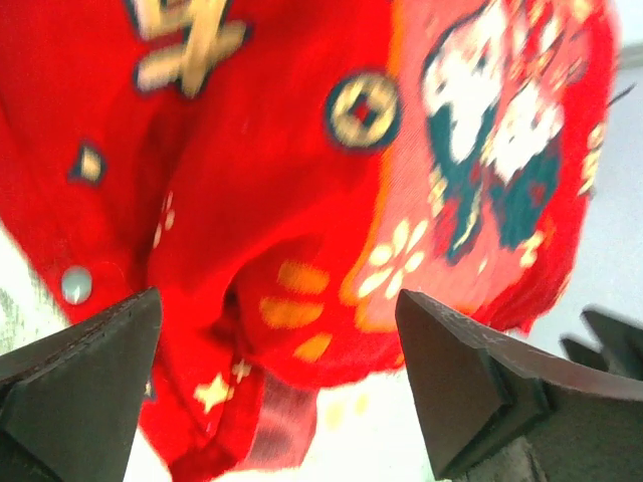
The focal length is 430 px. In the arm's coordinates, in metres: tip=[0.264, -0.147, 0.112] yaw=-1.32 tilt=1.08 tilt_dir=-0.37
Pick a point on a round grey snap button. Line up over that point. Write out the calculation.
Round grey snap button: at (75, 276)
Spot straight below the gripper: (141, 273)
Offset right in the picture ~ -0.029 m
Offset up in the picture ~ 0.001 m
Picture right, in the arm's axes = (cos(yaw), sin(yaw)) = (cos(-1.32), sin(-1.32)) = (0.248, -0.969)
Picture up, in the arm's axes = (-sin(yaw), cos(yaw)) = (0.969, 0.248)
Move = offset right * picture right + offset up * picture up = -0.029 * (0.248, -0.969) + 0.001 * (0.969, 0.248) = (-0.006, 0.028) m
New position = tip + move = (0.264, -0.147) + (-0.006, 0.028) = (0.258, -0.119) m
Distance to move = sqrt((-0.006)**2 + 0.028**2) = 0.029 m
Lined up before moving (within 0.02 m)? 0.029 >= 0.02, so no
